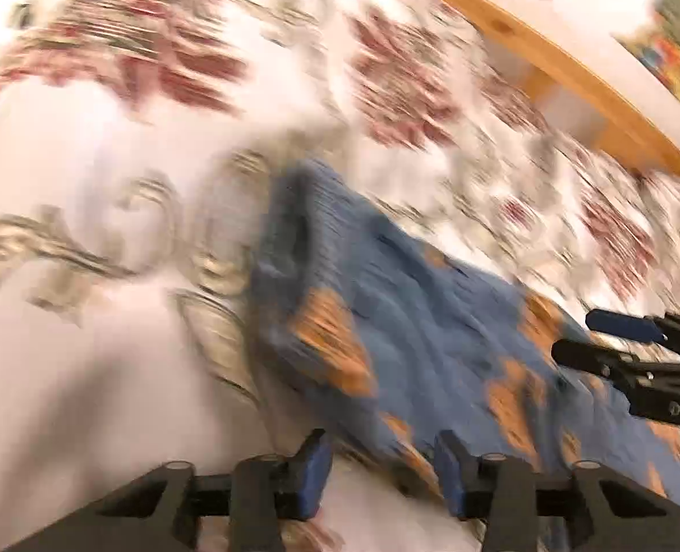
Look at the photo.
Tell me how far it is between the floral bedspread at (62, 352) and point (295, 290). I need it in centimeters.
=> 10.5 centimeters.
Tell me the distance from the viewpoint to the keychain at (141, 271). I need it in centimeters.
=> Keychain not visible.
